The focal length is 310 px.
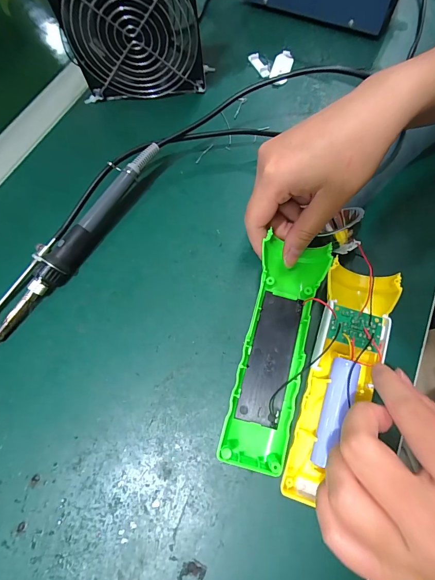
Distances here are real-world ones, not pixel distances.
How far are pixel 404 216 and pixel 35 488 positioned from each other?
0.354 metres

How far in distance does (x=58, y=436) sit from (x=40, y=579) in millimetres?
78

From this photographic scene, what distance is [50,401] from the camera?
0.784 ft

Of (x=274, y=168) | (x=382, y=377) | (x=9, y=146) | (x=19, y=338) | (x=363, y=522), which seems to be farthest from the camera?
(x=9, y=146)

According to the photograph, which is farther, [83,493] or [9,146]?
[9,146]

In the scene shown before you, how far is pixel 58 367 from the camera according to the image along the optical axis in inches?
9.76

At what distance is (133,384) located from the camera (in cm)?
23.9

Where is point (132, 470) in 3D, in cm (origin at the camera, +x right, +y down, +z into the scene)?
(-5.6, 12.1, 21.9)

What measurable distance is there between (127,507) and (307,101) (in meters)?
0.394

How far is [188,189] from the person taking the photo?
29.8 cm

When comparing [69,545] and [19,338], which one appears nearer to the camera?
[69,545]

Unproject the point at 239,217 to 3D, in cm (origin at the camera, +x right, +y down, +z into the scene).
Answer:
(2.2, -6.8, 28.6)

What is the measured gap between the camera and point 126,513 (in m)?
0.211

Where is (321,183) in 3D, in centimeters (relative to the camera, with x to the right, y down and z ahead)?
(6.9, -7.1, 20.0)

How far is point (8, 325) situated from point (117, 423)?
11.4cm

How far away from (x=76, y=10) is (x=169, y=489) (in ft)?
1.231

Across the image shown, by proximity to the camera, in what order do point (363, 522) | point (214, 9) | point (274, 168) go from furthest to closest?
point (214, 9) → point (274, 168) → point (363, 522)

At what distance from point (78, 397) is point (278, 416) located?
145 mm

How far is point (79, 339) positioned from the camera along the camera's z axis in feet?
0.838

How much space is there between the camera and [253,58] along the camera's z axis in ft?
1.141

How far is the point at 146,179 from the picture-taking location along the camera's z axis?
1.006 feet

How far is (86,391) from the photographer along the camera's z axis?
24.0 cm
